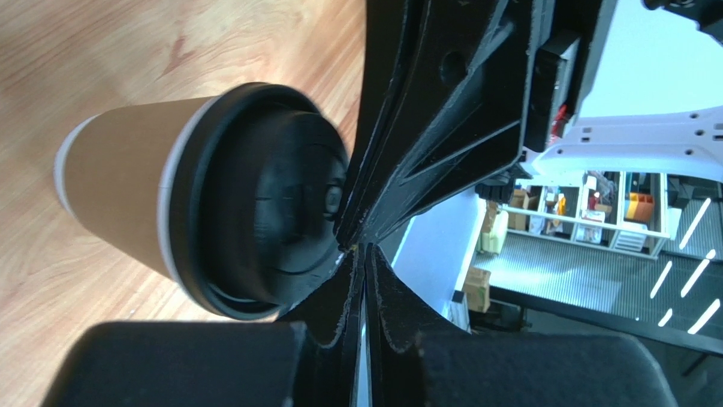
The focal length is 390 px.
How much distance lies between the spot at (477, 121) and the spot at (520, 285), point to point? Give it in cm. Roughly 451.6 centimeters
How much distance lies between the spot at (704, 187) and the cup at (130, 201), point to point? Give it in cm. Roughly 522.2 centimeters
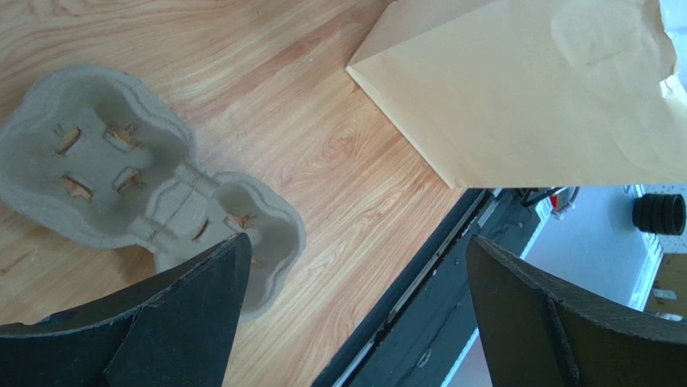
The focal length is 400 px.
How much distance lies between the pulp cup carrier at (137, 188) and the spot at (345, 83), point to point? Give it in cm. Roughly 22.9 centimeters
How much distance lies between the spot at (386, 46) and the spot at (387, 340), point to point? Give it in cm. Roughly 31.6 centimeters
